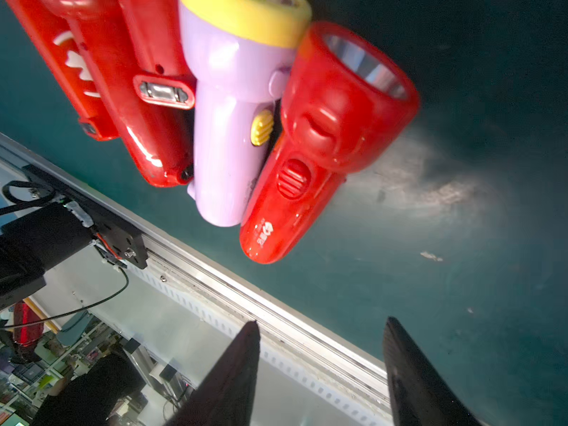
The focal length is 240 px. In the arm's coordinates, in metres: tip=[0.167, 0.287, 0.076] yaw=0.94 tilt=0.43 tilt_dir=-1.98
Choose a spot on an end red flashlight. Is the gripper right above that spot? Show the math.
End red flashlight: pixel (305, 147)
Going straight down, the gripper lands at: (367, 234)
Error right in the image ~ -0.018 m
Error up in the image ~ 0.066 m
Image right, in the arm's axes = (cos(yaw), sin(yaw)) = (cos(0.94), sin(0.94)) = (0.590, 0.808)
Image up, in the arm's axes = (-sin(yaw), cos(yaw)) = (-0.808, 0.590)
Move = error right * image right + error up * image up = -0.018 * (0.590, 0.808) + 0.066 * (-0.808, 0.590) = (-0.064, 0.024) m
New position = tip + move = (0.167, 0.287) + (-0.064, 0.024) = (0.103, 0.311) m
Length of the move = sqrt((-0.064)**2 + 0.024**2) = 0.068 m
Lined up (within 0.02 m)? 0.068 >= 0.02, so no
